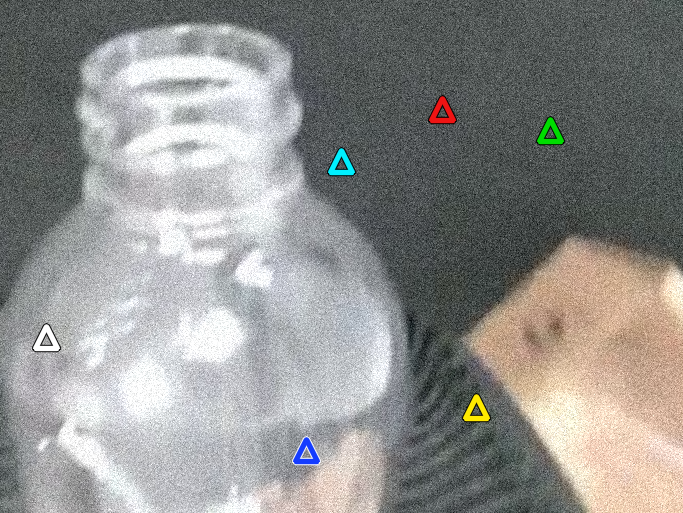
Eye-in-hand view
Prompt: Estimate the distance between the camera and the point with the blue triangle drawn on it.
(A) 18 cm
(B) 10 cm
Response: B

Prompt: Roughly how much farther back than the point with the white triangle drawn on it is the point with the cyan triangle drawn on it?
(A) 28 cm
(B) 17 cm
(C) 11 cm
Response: B

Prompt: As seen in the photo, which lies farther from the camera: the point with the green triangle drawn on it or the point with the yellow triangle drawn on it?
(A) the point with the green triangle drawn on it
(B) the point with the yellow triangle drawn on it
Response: A

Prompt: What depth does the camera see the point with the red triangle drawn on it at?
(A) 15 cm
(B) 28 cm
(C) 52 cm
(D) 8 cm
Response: B

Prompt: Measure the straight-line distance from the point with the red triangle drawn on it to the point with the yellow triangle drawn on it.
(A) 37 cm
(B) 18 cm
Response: B

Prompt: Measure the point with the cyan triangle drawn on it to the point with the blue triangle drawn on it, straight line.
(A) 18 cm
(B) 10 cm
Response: A

